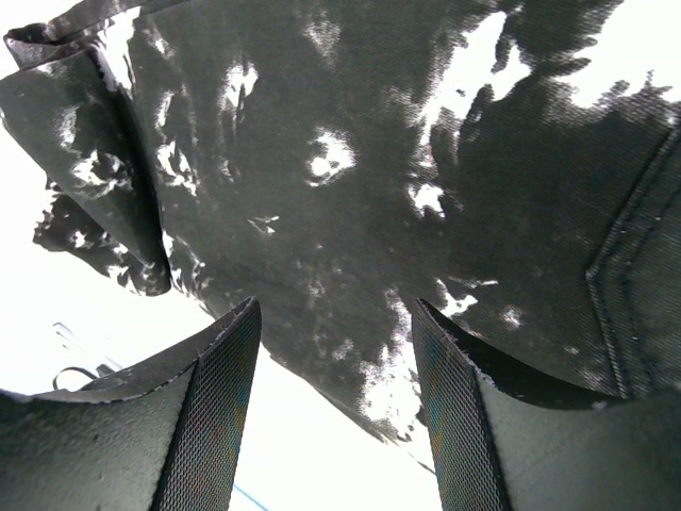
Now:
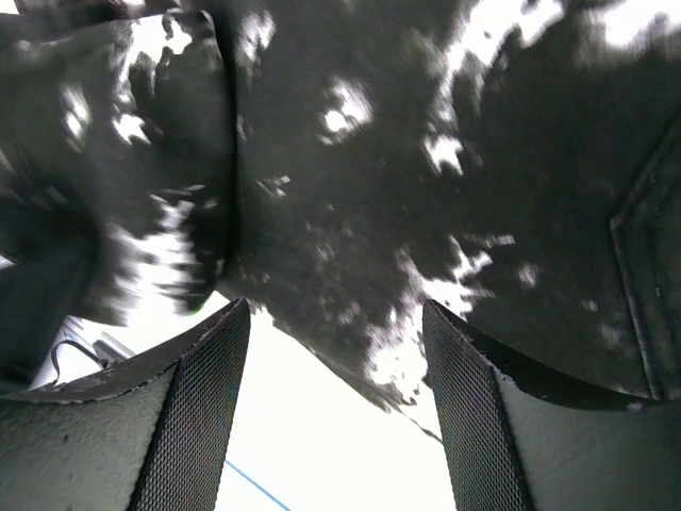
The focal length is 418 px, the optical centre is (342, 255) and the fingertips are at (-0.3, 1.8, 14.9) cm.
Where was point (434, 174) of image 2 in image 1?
[418, 218]
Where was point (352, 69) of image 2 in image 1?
[334, 119]
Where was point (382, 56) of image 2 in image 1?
[362, 109]
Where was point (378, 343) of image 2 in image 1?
[372, 380]
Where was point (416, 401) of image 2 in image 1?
[411, 437]
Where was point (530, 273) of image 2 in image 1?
[514, 314]
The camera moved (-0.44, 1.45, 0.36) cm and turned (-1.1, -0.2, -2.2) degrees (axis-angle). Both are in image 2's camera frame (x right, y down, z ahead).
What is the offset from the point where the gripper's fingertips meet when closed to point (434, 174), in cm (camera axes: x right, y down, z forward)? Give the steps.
Match in image 1: (418, 218)
Lens distortion: small
With the camera's turn undone = (418, 218) rotated by (1.1, 0.2, 2.2) degrees = (421, 213)
Disparity in y = 213 − 174 = 39 px
Pixels from centre = 213 − 255 = -42 px
Depth = (focal length × move down − pixels from centre × move ahead) / disparity = (418 × 1.45 − (-42) × 0.36) / 39 = (606.1 − (-15.12)) / 39 = 621.22 / 39 = 15.9 cm
Right of the camera = (x − centre x) × depth / focal length = (434 − 342) × 15.9 / 418 = 3.5 cm
Down from the camera = (y − centre y) × depth / focal length = (174 − 255) × 15.9 / 418 = -3.1 cm
Offset = (right, down, depth) − fingertips = (3.5, -3.1, 15.9) − (-0.3, 1.8, 14.9) = (3.8, -4.9, 1.0) cm
Would closing now pinch that exact spot? no
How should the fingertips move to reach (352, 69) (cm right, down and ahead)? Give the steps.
Match in image 1: (334, 119)
Lens distortion: small
With the camera's turn undone = (334, 119) rotated by (1.1, 0.2, 2.2) degrees = (341, 110)
Disparity in y = 110 − 69 = 41 px
Pixels from centre = 110 − 255 = -145 px
Depth = (focal length × move down − pixels from centre × move ahead) / disparity = (418 × 1.45 − (-145) × 0.36) / 41 = (606.1 − (-52.2)) / 41 = 658.3 / 41 = 16.1 cm
Right of the camera = (x − centre x) × depth / focal length = (352 − 342) × 16.1 / 418 = 0.4 cm
Down from the camera = (y − centre y) × depth / focal length = (69 − 255) × 16.1 / 418 = -7.2 cm
Offset = (right, down, depth) − fingertips = (0.4, -7.2, 16.1) − (-0.3, 1.8, 14.9) = (0.7, -9.0, 1.2) cm
Would closing now pinch that exact spot? no
